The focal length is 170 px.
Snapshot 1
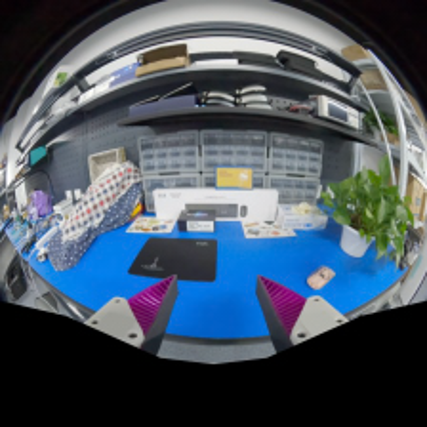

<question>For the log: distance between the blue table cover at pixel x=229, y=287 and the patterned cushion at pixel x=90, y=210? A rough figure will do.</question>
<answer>About 62 cm apart.</answer>
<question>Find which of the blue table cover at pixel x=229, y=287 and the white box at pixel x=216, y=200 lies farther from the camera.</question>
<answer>The white box, by depth.</answer>
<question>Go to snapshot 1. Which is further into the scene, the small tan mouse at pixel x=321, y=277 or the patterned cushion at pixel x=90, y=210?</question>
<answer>Looks like the patterned cushion.</answer>
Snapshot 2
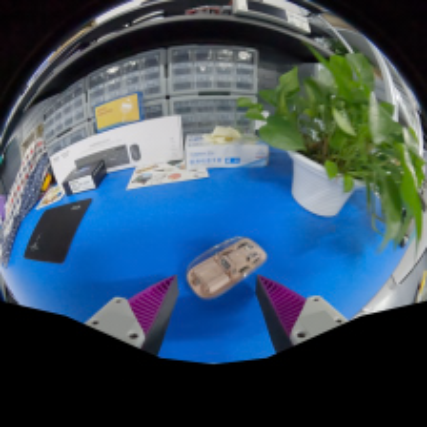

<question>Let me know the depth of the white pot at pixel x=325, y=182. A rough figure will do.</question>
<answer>Around 23 cm.</answer>
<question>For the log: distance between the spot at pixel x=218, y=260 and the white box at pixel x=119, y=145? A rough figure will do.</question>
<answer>Roughly 44 cm in a straight line.</answer>
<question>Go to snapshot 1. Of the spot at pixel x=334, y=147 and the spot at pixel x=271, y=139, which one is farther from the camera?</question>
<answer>The spot at pixel x=334, y=147 is more distant.</answer>
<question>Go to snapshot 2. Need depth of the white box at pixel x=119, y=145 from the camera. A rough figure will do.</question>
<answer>It's about 41 cm away.</answer>
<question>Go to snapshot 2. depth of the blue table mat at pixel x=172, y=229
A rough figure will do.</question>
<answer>Around 27 cm.</answer>
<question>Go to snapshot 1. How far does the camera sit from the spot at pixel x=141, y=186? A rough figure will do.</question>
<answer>It's roughly 77 cm from the lens.</answer>
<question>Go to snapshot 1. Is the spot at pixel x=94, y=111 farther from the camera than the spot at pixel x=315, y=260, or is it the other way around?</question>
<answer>The farther one is the spot at pixel x=94, y=111.</answer>
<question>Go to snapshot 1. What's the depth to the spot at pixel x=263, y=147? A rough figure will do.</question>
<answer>65 cm, roughly.</answer>
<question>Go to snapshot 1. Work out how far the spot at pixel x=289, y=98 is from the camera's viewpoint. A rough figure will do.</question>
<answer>67 cm.</answer>
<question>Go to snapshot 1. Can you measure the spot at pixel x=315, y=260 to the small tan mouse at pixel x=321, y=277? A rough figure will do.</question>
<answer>Roughly 10 cm in a straight line.</answer>
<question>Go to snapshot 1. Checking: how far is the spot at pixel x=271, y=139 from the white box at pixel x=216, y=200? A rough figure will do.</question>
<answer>36 cm</answer>
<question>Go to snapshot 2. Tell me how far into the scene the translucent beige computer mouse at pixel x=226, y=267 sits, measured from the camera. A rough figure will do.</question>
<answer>I'd estimate 20 cm.</answer>
